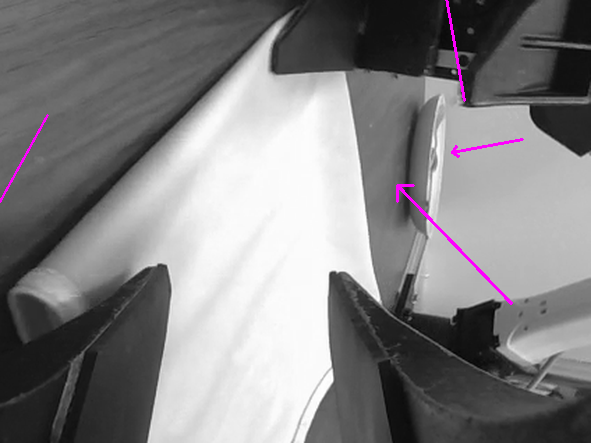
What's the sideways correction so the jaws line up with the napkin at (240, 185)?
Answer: Left 0.007m
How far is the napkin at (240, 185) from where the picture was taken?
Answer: ~0.233m
